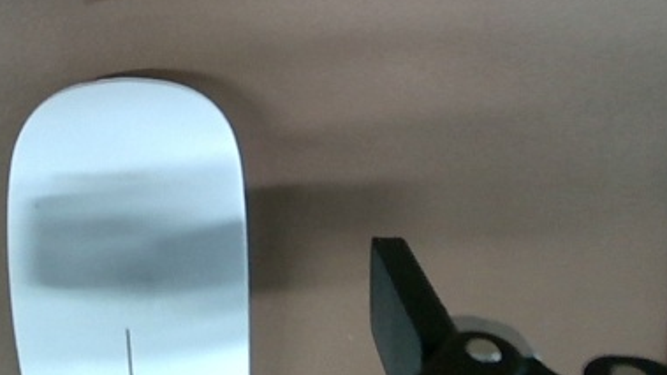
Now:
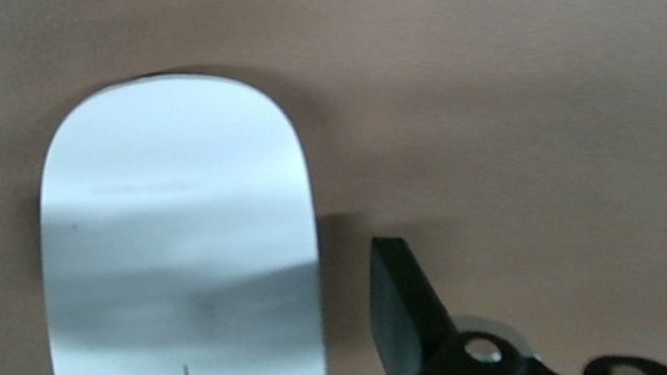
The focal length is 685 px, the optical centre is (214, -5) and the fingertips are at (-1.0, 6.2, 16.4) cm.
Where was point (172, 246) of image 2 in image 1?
[121, 227]
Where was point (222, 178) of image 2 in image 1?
[167, 169]
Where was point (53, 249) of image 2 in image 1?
[17, 224]
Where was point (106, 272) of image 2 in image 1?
[62, 243]
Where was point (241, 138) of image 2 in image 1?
[186, 136]
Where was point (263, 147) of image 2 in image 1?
[204, 144]
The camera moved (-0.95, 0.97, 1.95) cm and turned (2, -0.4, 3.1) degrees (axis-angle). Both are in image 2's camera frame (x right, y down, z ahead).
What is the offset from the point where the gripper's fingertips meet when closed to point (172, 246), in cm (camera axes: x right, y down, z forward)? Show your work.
Match in image 1: (121, 227)
Lens distortion: small
With the camera's turn undone = (121, 227) rotated by (-2, 0.4, -3.1) degrees = (138, 258)
Parallax in x = 138 - 172 = -34 px
Pixels from centre = 138 - 214 = -76 px
Depth = (focal length * move right - pixels from centre * move ahead) / parallax = (685 * (-0.95) - (-76) * 1.95) / (-34) = (-650.75 - (-148.2)) / (-34) = -502.55 / (-34) = 14.8 cm
Right of the camera = (x - centre x) * depth / focal length = (172 - 214) * 14.8 / 685 = -0.9 cm
Down from the camera = (y - centre y) * depth / focal length = (246 - (-5)) * 14.8 / 685 = 5.4 cm
Offset = (right, down, depth) - fingertips = (-0.9, 5.4, 14.8) - (-1.0, 6.2, 16.4) = (0.1, -0.8, -1.6) cm
Is that point where the fingertips would close? yes
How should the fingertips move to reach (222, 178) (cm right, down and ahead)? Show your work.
Match in image 1: (167, 169)
Lens distortion: small
With the camera's turn undone = (167, 169) rotated by (-2, 0.4, -3.1) degrees = (182, 197)
Parallax in x = 182 - 222 = -40 px
Pixels from centre = 182 - 214 = -32 px
Depth = (focal length * move right - pixels from centre * move ahead) / parallax = (685 * (-0.95) - (-32) * 1.95) / (-40) = (-650.75 - (-62.4)) / (-40) = -588.35 / (-40) = 14.7 cm
Right of the camera = (x - centre x) * depth / focal length = (222 - 214) * 14.7 / 685 = 0.2 cm
Down from the camera = (y - centre y) * depth / focal length = (178 - (-5)) * 14.7 / 685 = 3.9 cm
Offset = (right, down, depth) - fingertips = (0.2, 3.9, 14.7) - (-1.0, 6.2, 16.4) = (1.2, -2.3, -1.7) cm
Is that point where the fingertips would close? no
